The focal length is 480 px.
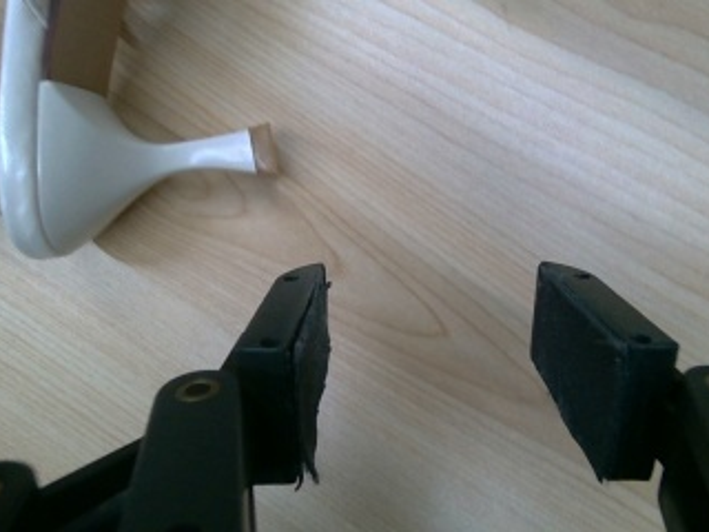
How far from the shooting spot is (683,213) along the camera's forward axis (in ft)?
0.48

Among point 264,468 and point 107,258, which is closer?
point 264,468

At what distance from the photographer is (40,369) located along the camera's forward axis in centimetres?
16.7

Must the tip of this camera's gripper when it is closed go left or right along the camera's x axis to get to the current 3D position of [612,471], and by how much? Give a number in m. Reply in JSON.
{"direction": "right", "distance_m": 0.023}

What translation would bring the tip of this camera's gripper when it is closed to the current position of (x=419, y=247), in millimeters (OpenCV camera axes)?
(4, -13, 45)

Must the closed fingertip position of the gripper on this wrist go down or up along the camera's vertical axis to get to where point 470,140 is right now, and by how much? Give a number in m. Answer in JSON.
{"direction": "up", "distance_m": 0.048}

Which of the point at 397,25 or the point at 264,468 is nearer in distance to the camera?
the point at 264,468

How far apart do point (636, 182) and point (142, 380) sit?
17.4cm

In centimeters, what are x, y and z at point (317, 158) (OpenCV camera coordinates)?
(-1.2, -3.6, 16.1)

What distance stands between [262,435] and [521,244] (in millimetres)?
109

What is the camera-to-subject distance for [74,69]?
12.8 centimetres

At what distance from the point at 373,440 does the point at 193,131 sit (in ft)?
0.39

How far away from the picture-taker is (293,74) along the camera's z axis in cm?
16.3

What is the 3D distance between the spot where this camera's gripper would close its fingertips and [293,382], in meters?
0.05

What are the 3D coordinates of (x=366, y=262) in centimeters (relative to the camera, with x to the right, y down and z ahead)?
(0.4, -0.1, 15.7)

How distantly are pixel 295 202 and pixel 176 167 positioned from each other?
0.123ft

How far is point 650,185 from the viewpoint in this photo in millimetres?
149

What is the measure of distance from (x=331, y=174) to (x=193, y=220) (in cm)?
4.8

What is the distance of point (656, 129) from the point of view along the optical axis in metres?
0.15

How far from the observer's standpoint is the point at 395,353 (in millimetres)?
155

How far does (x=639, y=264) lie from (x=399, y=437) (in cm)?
9.5

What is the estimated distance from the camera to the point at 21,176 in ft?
0.40

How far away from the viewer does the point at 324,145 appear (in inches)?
6.32

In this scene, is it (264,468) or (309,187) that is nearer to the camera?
(264,468)

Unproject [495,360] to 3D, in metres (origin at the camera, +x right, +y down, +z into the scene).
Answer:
(0.045, 0.030, 0.152)
